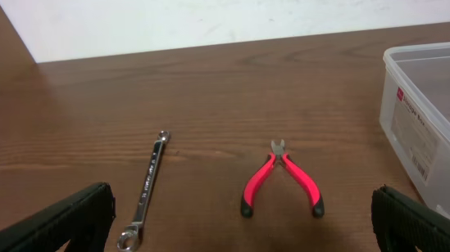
Question: Does a tool sliding straight from the wrench at (129, 239) to the red pliers at (279, 156) move toward the image's right edge?
a. yes
b. no
Answer: a. yes

Question: If the photo were rotated a quarter turn clockwise, would the wrench at (129, 239) end up nearer the top or bottom?
a. bottom
b. top
Answer: b. top

Question: Suppose a hand presses on the camera-view left side of the red pliers at (279, 156) and shoves it sideways; will the red pliers at (279, 156) go away from the gripper or toward the gripper?
a. toward the gripper
b. away from the gripper
Answer: b. away from the gripper

Question: Suppose the photo is turned upside down. Does the red pliers at (279, 156) end up nearer the top than the wrench at (129, 239)?
a. yes
b. no
Answer: b. no

